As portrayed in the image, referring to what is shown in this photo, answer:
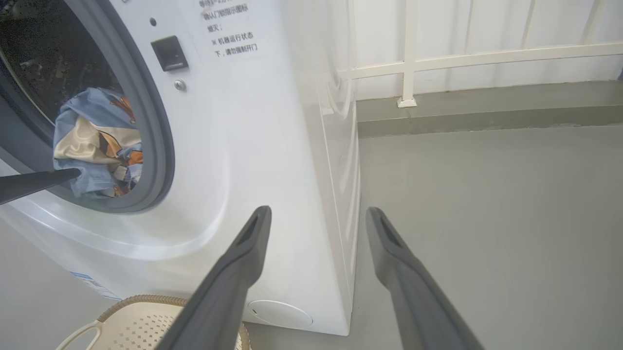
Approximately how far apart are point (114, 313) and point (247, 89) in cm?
46.9

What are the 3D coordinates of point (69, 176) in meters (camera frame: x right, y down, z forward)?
(-0.303, -0.023, 0.282)

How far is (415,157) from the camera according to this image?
2.660 feet

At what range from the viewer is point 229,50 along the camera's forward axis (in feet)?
0.486

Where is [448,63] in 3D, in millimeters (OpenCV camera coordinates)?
(525, -508, 897)

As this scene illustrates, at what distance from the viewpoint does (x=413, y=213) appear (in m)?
0.631

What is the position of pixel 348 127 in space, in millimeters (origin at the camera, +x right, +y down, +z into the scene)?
(64, -122, 425)

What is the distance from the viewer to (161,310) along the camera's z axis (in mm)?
409

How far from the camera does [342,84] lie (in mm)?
362

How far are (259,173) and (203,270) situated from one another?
0.709 ft

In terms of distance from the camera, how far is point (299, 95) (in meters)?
0.163

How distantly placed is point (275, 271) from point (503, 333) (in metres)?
0.402

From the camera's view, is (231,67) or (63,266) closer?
(231,67)

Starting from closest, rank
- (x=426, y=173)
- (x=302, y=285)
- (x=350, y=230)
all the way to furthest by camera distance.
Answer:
(x=302, y=285), (x=350, y=230), (x=426, y=173)

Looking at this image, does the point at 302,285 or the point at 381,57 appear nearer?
the point at 302,285

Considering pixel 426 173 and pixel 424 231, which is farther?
pixel 426 173

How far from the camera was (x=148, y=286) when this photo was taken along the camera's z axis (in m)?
0.431

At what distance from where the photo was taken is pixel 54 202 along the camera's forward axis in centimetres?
35.0

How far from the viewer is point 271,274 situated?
314 millimetres

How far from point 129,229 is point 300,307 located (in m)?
0.285

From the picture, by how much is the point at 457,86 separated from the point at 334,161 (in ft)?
3.454

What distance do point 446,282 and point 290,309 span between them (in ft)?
1.053

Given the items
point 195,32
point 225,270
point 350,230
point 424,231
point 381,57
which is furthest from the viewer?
point 381,57
